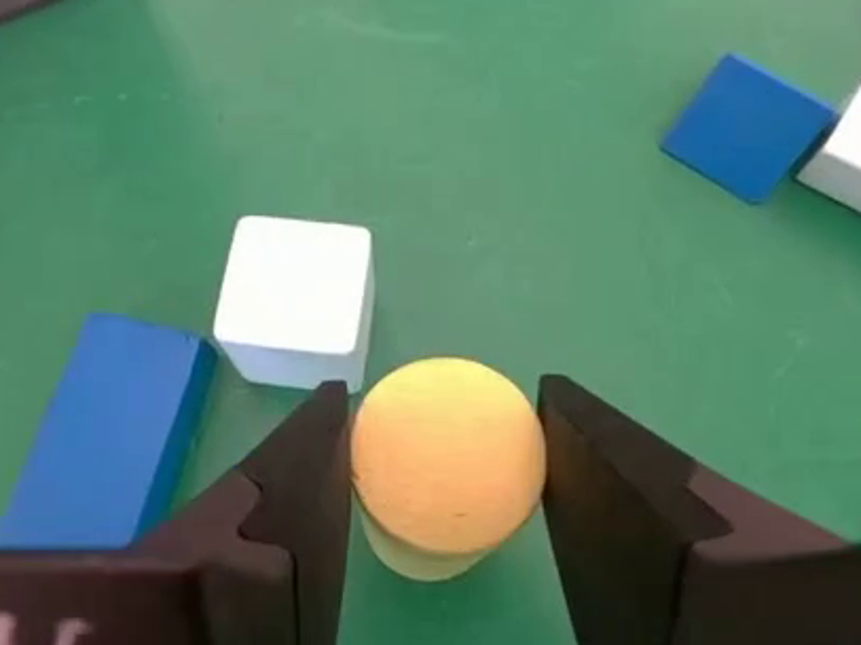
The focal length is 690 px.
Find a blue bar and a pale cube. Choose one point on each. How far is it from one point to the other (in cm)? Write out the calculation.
Blue bar: at (106, 428), depth ≈ 14.7 cm
Pale cube: at (297, 299), depth ≈ 13.8 cm
Gap in the image plane ≈ 5.0 cm
Depth gap = 14.7 - 13.8 = 0.9 cm
Total distance = sqrt(gap in the image plane^2 + depth gap^2) = sqrt(5.0^2 + 0.9^2) = 5.1 cm
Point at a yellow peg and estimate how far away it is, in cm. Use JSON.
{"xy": [449, 449], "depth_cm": 9.3}
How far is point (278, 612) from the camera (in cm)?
5.9
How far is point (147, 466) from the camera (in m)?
0.14
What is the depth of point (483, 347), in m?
0.16
